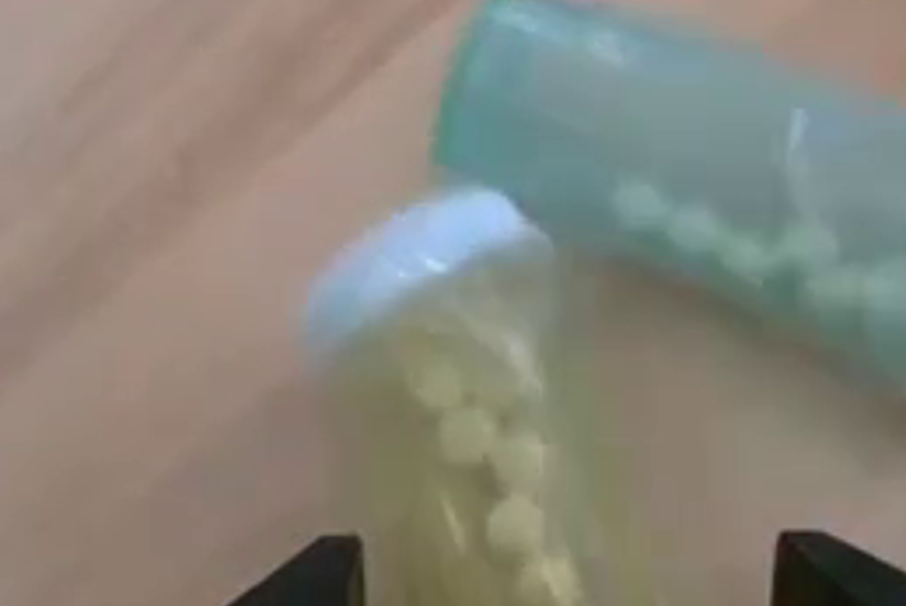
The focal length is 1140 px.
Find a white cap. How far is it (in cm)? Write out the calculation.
Position in the image: (463, 225)
Endpoints: (306, 312), (511, 206)
Size in pixels = √((511 − 306)² + (312 − 206)²) = 231 px
True size ≈ 2.4 cm
Depth = focal length × true size / size in pixels = 1140 × 2.4 / 231 = 11.8 cm
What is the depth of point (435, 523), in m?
0.111
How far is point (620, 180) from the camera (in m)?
0.120
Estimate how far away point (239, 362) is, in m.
0.131
